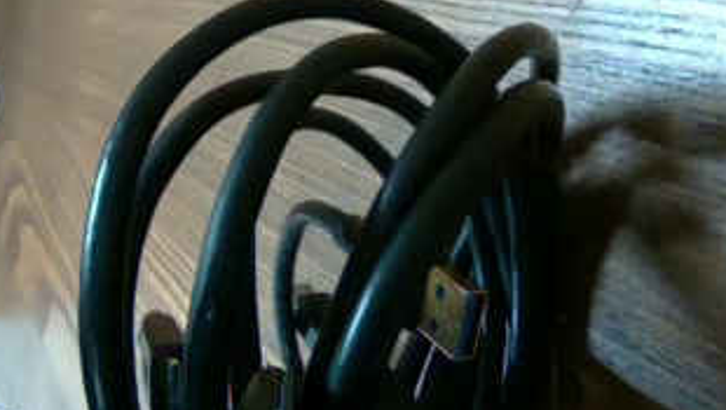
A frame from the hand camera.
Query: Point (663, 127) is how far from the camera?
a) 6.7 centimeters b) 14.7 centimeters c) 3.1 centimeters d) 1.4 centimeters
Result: b
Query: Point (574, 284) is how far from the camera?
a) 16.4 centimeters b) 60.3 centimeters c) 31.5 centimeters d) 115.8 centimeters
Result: a
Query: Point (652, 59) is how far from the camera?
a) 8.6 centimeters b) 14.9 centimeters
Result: b
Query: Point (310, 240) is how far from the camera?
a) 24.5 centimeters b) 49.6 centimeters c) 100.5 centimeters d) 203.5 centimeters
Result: a
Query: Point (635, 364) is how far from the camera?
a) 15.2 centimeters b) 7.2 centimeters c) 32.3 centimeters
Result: a
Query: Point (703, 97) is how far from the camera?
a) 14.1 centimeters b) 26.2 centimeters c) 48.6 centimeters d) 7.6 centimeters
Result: a
